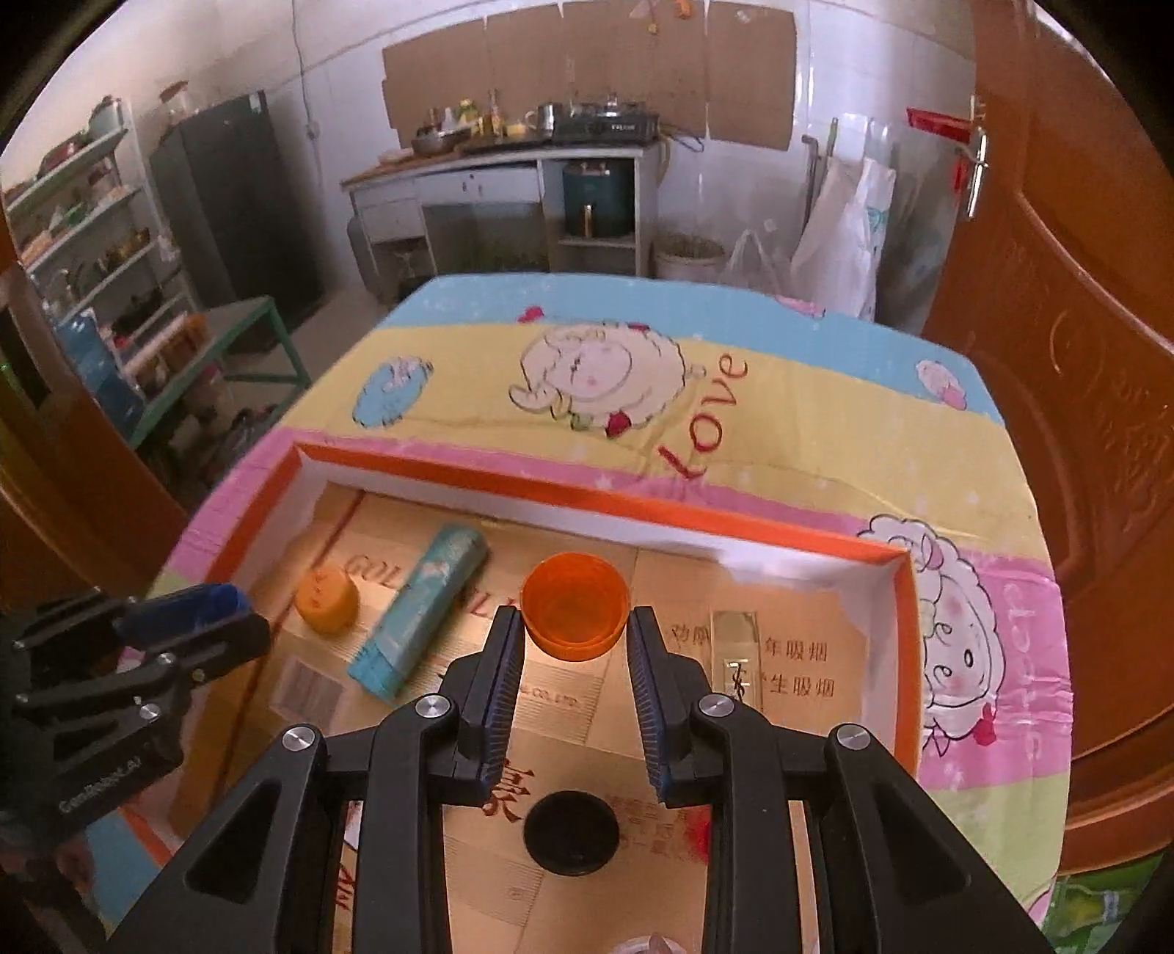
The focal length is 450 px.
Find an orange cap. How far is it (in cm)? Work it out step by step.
Location: (572, 597)
Endpoints: (520, 607), (629, 607)
Span in pixels = 629 - 520 = 109 px
True span: about 2.9 cm
Distance = focal length * true span / span in pixels = 450 * 2.9 / 109 = 12.0 cm
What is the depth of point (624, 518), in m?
0.177
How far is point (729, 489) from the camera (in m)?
0.209
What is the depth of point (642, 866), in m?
0.112
